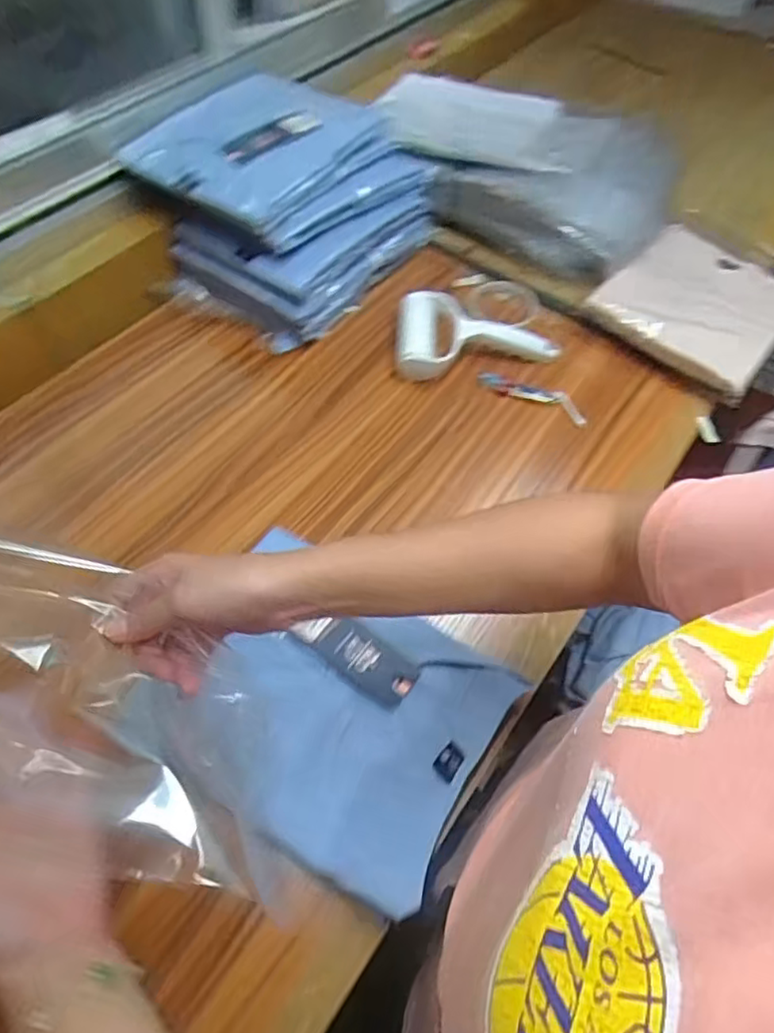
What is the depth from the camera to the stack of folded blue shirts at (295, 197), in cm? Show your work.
Edges: (177, 294), (379, 111)
True size across the view ≈ 33.3 cm
Size in the image = √((379 − 177)² + (294 − 111)²) = 273 px
Focal length ≈ 630 px
Distance = focal length × true size ÷ size in the image = 630 × 33.3 ÷ 273 = 76.8 cm
